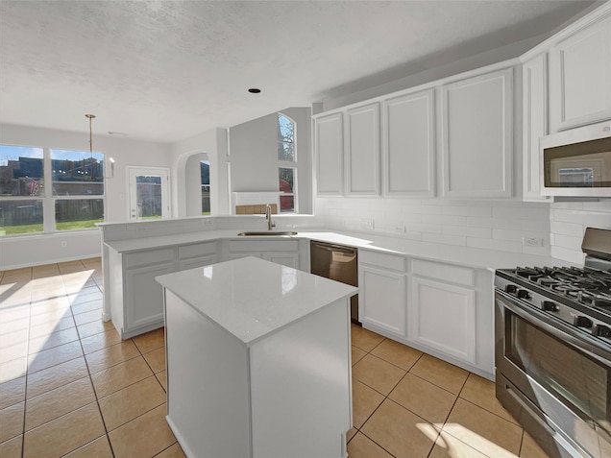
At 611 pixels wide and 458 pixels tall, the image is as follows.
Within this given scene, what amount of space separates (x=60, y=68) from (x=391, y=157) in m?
3.40

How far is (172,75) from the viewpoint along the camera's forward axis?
3094mm

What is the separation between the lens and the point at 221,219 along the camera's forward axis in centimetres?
418

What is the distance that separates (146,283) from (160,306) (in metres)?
0.31

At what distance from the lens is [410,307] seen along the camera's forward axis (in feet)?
8.11

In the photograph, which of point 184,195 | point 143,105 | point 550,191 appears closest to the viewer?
point 550,191

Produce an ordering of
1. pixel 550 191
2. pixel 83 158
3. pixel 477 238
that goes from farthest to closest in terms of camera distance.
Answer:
pixel 83 158 > pixel 477 238 > pixel 550 191

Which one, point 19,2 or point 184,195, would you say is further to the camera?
point 184,195

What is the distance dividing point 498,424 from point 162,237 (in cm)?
349

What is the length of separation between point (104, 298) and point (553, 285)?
392cm

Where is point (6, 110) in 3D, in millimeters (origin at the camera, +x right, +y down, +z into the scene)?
(-4423, -1746, 4320)

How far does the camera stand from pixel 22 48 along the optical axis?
2496 millimetres

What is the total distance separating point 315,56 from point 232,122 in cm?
279

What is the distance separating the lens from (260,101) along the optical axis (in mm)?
3949

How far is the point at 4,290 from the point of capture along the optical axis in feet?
13.7

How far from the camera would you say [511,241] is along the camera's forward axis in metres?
2.42

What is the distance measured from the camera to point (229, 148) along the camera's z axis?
19.5ft

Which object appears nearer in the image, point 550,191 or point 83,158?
point 550,191

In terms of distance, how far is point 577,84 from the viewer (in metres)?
1.66

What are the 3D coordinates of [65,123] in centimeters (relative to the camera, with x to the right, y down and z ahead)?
(-419, -185, 511)

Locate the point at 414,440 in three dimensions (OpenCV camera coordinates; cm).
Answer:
(61, 119, 164)

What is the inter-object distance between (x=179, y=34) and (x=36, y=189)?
5424 mm

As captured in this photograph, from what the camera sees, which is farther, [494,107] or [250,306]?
[494,107]
